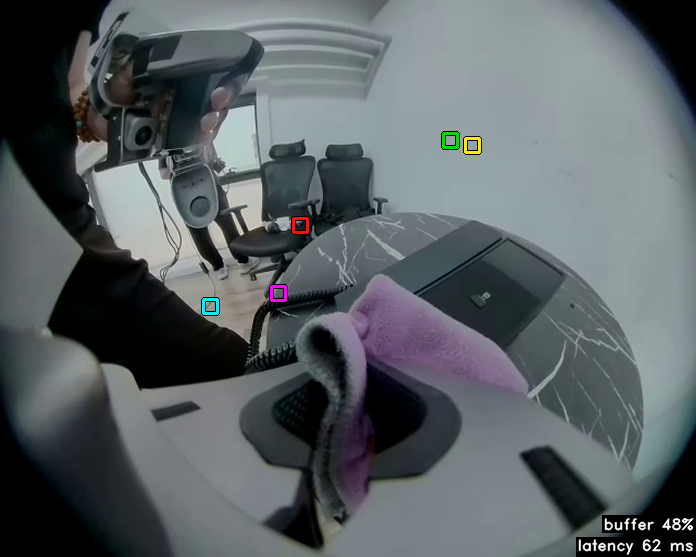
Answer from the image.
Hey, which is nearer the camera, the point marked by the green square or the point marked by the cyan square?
Should be the point marked by the green square.
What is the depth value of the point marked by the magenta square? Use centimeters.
Its depth is about 21.1 cm.
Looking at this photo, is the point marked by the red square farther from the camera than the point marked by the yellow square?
yes
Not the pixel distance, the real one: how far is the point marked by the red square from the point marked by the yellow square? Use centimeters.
It comes to 119.0 cm.
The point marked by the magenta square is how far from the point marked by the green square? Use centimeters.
The distance is about 102.4 cm.
